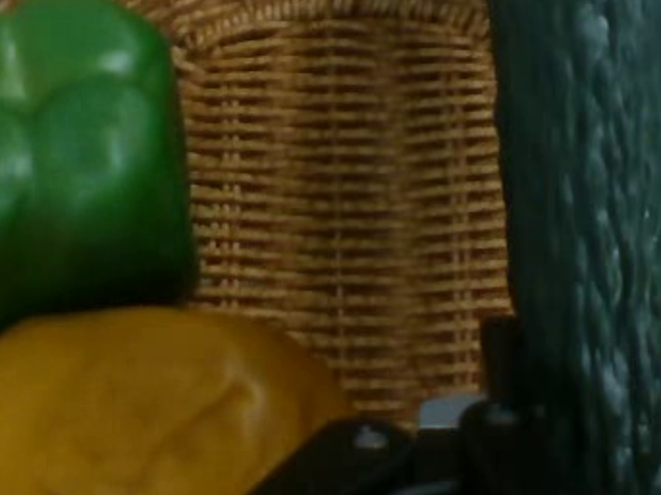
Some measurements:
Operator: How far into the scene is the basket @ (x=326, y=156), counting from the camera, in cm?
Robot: 30.6 centimeters
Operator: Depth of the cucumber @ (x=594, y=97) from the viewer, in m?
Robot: 0.142 meters
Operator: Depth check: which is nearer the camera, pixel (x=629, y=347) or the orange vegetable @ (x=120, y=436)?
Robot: pixel (x=629, y=347)
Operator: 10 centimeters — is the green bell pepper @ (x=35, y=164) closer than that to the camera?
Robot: no
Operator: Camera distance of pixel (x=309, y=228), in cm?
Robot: 30.1 centimeters
